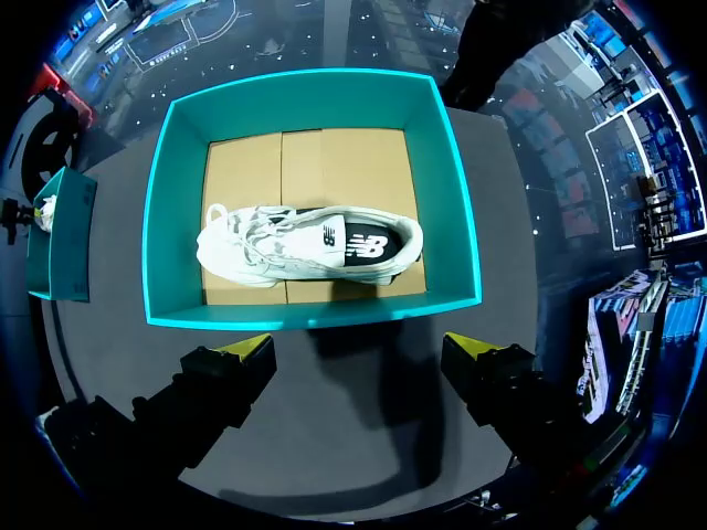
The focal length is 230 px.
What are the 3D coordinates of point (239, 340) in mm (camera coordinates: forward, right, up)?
(315, -187, -135)

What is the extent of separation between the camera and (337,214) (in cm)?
24.8

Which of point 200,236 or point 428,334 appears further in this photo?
point 428,334

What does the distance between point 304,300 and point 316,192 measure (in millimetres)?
163

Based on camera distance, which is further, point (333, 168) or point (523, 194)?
point (523, 194)

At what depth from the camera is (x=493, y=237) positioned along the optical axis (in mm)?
386

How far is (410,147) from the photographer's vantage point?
0.358 meters

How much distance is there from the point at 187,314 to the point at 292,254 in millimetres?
154

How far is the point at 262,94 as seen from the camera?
244mm

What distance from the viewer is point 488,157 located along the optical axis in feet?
1.327

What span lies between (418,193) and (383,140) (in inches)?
4.40

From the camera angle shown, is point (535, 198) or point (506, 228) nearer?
point (506, 228)

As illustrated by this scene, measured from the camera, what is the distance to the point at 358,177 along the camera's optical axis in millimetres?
355

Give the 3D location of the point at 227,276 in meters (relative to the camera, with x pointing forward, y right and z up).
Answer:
(0.258, -0.164, -0.027)

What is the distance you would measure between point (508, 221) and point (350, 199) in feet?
1.032

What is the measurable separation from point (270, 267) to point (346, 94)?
252 mm

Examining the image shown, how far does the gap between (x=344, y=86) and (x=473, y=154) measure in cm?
28.9

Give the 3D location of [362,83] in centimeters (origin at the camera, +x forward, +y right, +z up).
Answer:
(25.2, 0.6, 22.8)

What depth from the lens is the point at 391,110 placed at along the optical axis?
1.037ft

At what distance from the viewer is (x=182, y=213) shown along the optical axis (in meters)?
0.267

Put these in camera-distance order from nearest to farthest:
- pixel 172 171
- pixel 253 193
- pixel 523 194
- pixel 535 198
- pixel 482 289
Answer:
1. pixel 172 171
2. pixel 253 193
3. pixel 482 289
4. pixel 523 194
5. pixel 535 198

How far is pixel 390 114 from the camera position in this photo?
1.065ft

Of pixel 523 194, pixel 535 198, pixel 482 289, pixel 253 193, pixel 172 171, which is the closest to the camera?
pixel 172 171
